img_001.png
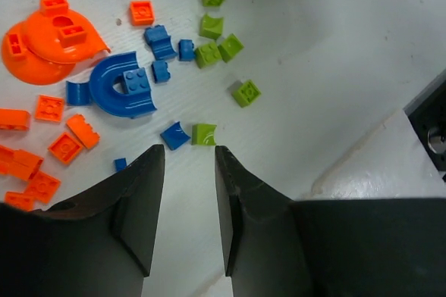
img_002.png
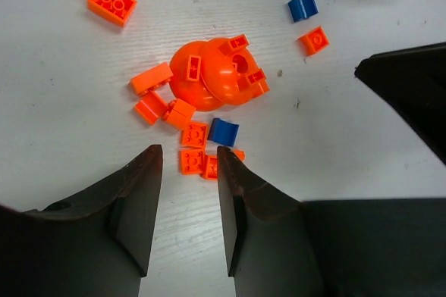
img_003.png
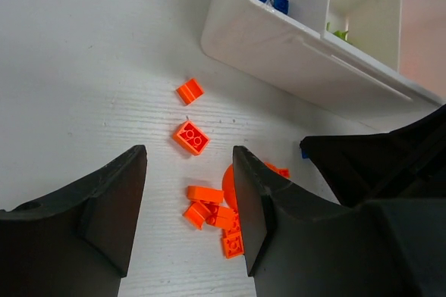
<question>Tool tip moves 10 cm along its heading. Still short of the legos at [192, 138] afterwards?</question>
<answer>no</answer>
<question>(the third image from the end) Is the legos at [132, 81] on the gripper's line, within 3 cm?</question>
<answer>no</answer>
